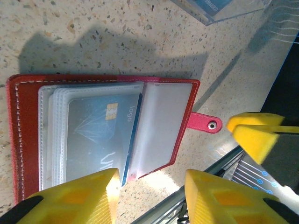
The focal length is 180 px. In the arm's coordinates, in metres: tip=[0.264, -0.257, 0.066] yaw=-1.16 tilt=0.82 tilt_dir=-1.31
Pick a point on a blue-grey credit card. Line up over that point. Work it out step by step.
Blue-grey credit card: at (100, 135)
Going straight down, the gripper lands at: (103, 138)
Error right in the picture ~ -0.001 m
Error up in the picture ~ 0.003 m
Picture right, in the arm's axes = (cos(yaw), sin(yaw)) = (cos(-1.16), sin(-1.16)) = (0.399, -0.917)
Picture up, in the arm's axes = (-sin(yaw), cos(yaw)) = (0.917, 0.399)
Move = error right * picture right + error up * picture up = -0.001 * (0.399, -0.917) + 0.003 * (0.917, 0.399) = (0.002, 0.002) m
Target = tip + move = (0.264, -0.257) + (0.002, 0.002) = (0.266, -0.255) m
Length of the move = sqrt(0.002**2 + 0.002**2) = 0.003 m
Already lined up (within 0.02 m)? 0.003 < 0.02, so yes
